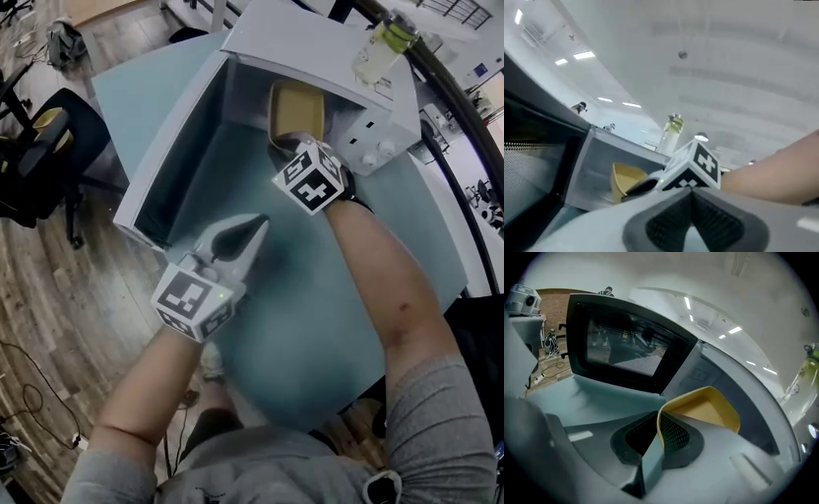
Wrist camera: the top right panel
Now determine: the point at (770, 116) or the container at (623, 180), which is farther from the camera?
The point at (770, 116)
How far do you reckon the point at (592, 36) is from the point at (731, 116)?
16.4 ft
Along the viewing direction, how far away is the point at (741, 134)?
16.3 ft
Please verify whether the lens is less than 7 ft from the point at (731, 116).
No
